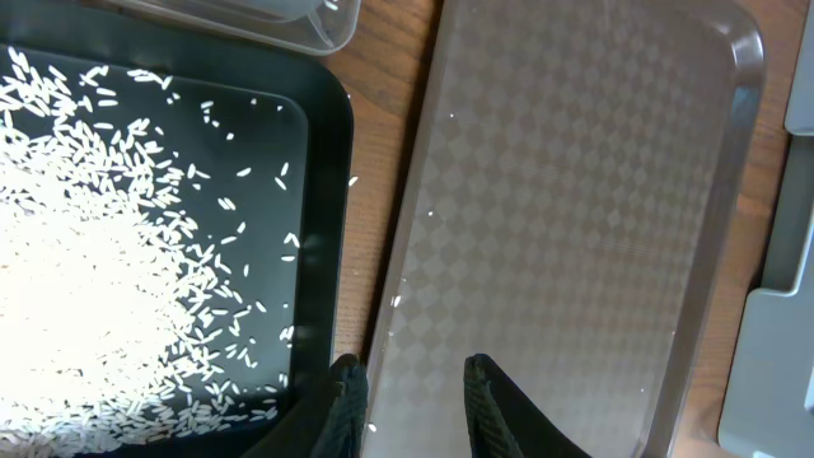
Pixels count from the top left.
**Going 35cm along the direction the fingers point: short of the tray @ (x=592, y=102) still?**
No.

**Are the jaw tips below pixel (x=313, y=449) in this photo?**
No.

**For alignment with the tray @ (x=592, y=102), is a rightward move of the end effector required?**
Yes.

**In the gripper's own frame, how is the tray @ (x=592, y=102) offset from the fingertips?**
12.4cm to the right; 2.7cm up; 21.8cm forward.

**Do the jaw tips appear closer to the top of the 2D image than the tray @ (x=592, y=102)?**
No.

